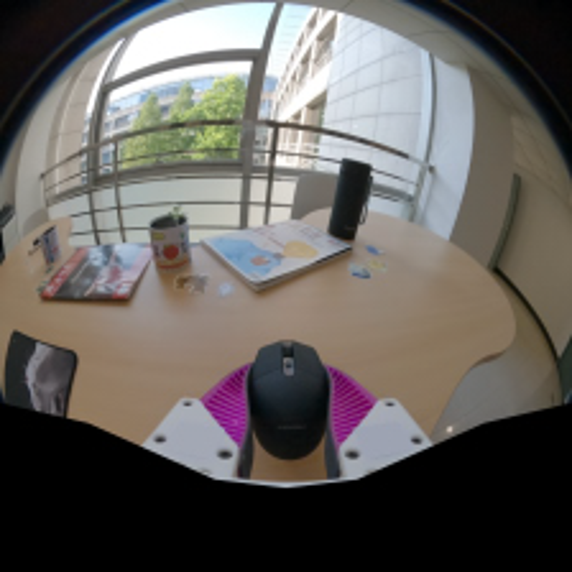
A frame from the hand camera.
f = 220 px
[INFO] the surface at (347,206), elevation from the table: 90 millimeters.
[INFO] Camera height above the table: 214 millimeters.
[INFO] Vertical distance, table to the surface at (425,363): 0 millimeters.
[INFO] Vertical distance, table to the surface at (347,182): 151 millimeters.
